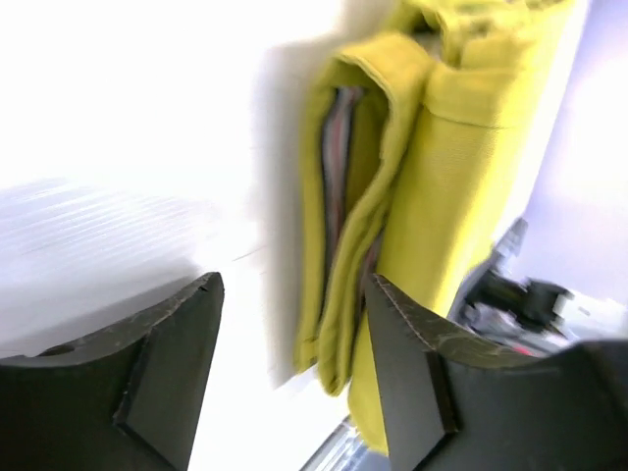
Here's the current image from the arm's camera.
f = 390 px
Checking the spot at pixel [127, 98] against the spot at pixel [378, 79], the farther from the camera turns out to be the spot at pixel [378, 79].
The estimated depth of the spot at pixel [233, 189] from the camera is 15.5 cm.
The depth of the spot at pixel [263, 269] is 18.7 cm.
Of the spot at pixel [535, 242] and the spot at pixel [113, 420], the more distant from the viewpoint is the spot at pixel [535, 242].
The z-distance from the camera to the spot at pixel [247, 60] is 14.0 cm.
